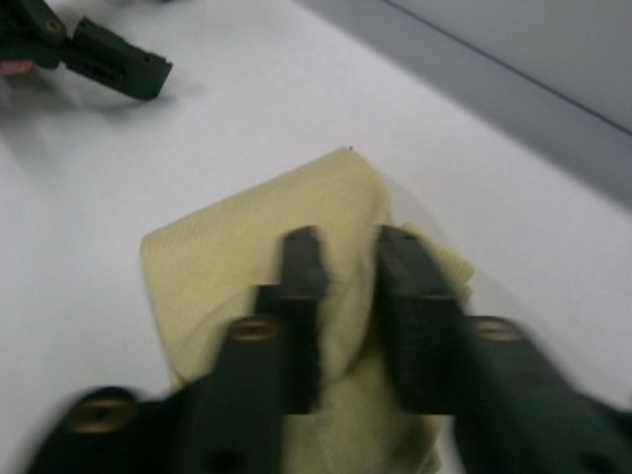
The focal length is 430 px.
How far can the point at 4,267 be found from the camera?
0.551ft

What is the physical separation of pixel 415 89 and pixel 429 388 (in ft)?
0.474

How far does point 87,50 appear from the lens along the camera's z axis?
6.90 inches

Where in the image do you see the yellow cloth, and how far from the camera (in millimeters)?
(245, 237), 158 millimeters

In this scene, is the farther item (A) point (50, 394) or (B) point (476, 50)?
(B) point (476, 50)

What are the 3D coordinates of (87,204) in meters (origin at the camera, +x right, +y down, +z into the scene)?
(-0.096, -0.014, 0.179)

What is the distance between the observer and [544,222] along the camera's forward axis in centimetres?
14.6

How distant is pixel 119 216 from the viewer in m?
0.174

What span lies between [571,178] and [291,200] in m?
0.101

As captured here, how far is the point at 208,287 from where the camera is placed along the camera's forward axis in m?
0.146

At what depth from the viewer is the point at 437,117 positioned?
0.582ft

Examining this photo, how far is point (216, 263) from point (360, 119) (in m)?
0.086

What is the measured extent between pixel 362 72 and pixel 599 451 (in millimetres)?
181

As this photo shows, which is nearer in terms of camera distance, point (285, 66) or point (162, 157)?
point (162, 157)

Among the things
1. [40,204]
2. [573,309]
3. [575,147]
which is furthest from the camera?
[40,204]

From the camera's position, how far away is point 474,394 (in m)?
0.066

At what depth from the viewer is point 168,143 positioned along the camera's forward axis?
191 mm

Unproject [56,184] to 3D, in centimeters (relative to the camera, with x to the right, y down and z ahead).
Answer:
(-11.5, -2.3, 18.7)
